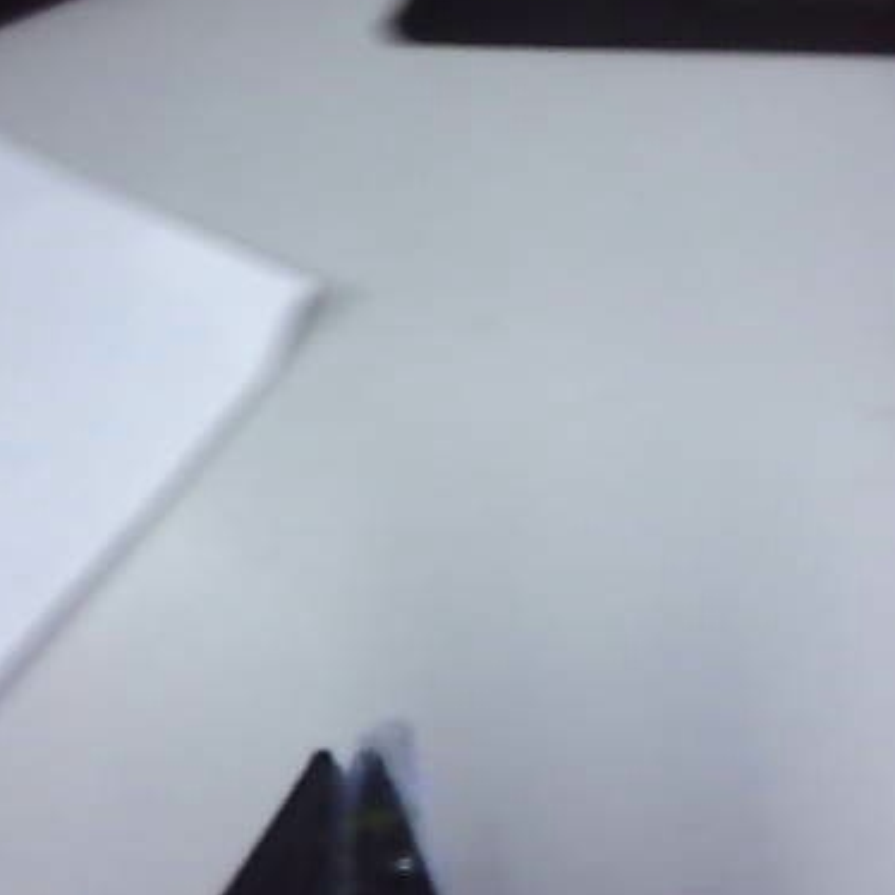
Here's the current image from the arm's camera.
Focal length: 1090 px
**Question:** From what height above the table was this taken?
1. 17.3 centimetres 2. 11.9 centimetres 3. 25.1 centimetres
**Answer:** 1. 17.3 centimetres

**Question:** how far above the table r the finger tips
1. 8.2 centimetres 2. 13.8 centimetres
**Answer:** 1. 8.2 centimetres

